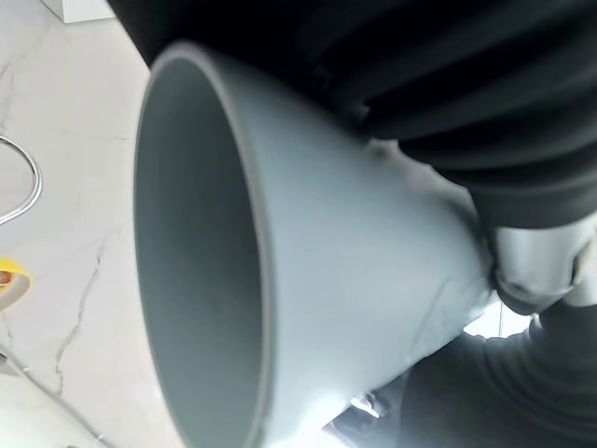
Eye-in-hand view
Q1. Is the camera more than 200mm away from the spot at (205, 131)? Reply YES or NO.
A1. NO

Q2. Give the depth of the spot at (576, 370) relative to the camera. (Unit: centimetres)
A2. 10.2cm

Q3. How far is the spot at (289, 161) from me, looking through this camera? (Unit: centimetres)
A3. 6.0cm

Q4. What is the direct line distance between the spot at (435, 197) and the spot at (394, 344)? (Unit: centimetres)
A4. 4.9cm

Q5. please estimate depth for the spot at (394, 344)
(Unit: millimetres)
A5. 87mm

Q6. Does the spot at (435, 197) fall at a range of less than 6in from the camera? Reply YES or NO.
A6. YES

